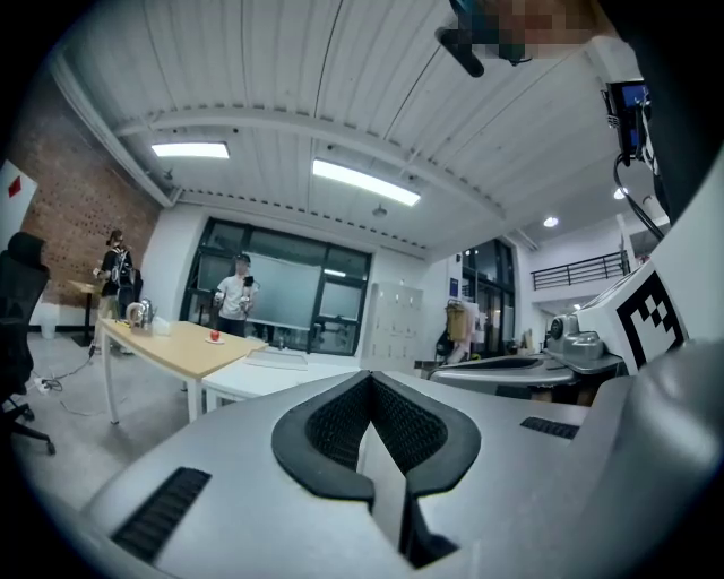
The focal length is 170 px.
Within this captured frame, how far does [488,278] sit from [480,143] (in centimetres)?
467.4

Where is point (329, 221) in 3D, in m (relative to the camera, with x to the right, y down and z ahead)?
(-0.717, -1.253, 3.068)

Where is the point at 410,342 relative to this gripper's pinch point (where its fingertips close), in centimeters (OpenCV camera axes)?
(73.2, 90.8, 276.5)

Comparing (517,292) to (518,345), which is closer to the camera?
(518,345)

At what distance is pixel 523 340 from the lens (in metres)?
4.767

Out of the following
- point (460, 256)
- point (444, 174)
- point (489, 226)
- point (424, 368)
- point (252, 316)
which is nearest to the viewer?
point (444, 174)

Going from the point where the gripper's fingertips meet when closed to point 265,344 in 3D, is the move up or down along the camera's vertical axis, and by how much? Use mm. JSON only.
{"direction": "down", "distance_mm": 476}

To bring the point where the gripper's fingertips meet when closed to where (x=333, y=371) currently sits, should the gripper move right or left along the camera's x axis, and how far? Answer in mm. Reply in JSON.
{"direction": "left", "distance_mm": 237}

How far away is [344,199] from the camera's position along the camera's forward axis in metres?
2.486

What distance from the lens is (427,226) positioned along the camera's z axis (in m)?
2.872

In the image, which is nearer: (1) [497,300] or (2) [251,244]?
(2) [251,244]

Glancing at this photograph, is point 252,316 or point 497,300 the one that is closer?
point 252,316

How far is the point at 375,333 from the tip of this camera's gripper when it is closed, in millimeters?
2690

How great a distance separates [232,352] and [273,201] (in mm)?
2729

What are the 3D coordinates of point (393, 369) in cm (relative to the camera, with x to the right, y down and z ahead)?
(42.5, 138.2, 270.5)

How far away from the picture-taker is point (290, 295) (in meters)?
3.071

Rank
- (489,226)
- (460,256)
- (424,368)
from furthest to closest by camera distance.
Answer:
1. (460,256)
2. (424,368)
3. (489,226)

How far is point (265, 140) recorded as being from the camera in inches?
56.65

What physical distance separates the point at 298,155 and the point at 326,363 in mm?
3077

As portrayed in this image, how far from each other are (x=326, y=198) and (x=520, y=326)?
23.920ft

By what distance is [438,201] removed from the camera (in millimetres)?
2204

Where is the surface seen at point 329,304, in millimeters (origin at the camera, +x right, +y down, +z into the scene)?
(-745, 342, 3294)

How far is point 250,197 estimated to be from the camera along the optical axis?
2511mm

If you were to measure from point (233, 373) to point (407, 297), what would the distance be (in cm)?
270.5

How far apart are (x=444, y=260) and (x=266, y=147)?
4.072 m

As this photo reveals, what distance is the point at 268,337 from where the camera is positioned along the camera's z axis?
9.376 ft

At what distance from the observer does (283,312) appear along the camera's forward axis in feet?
9.803
